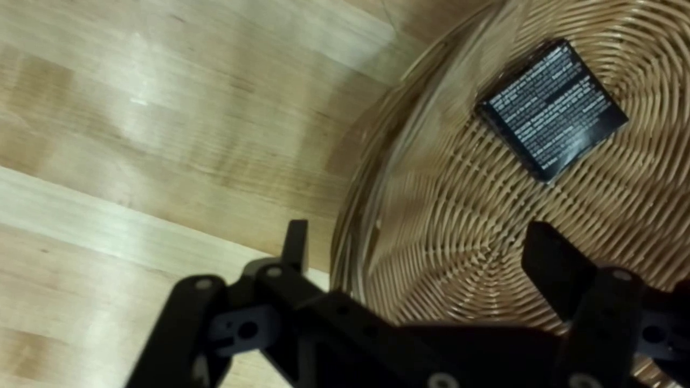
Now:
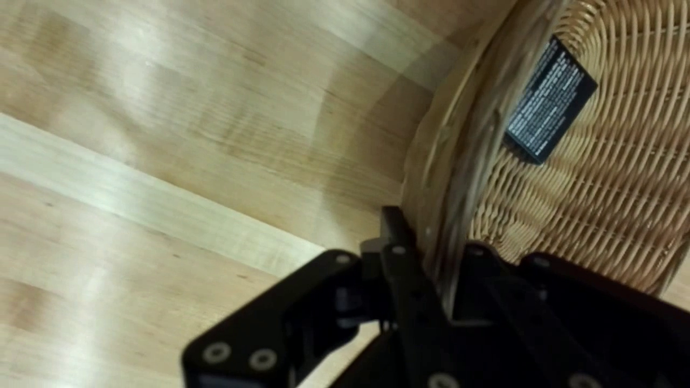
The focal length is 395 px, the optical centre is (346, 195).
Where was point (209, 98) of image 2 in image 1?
[199, 130]
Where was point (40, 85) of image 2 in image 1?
[26, 131]
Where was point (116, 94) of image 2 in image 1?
[103, 134]
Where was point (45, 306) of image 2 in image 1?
[48, 353]
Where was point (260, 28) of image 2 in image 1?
[245, 55]
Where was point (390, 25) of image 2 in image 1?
[380, 40]
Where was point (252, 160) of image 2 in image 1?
[248, 190]
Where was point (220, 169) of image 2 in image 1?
[215, 201]
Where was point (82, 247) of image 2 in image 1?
[81, 291]
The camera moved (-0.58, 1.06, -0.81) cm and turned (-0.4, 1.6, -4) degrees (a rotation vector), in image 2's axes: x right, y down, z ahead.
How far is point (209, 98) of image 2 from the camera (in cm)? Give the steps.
In image 1: (199, 130)
Lens distortion: small
Corrected for the turn = (199, 130) rotated by (0.4, -1.6, 4) degrees = (191, 116)
Shift in x = 191 - 209 = -18 px
Pixels from centre = 191 - 346 = -155 px
Depth = (focal length * move right - pixels from centre * move ahead) / shift = (395 * (-0.58) - (-155) * (-0.81)) / (-18) = (-229.1 - 125.55) / (-18) = -354.65 / (-18) = 19.7 cm
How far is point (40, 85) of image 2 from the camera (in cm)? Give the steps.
In image 1: (26, 131)
Lens distortion: small
Corrected for the turn = (26, 131) rotated by (0.4, -1.6, 4) degrees = (12, 104)
Shift in x = 12 - 40 = -28 px
Pixels from centre = 12 - 346 = -334 px
Depth = (focal length * move right - pixels from centre * move ahead) / shift = (395 * (-0.58) - (-334) * (-0.81)) / (-28) = (-229.1 - 270.54) / (-28) = -499.64 / (-28) = 17.8 cm
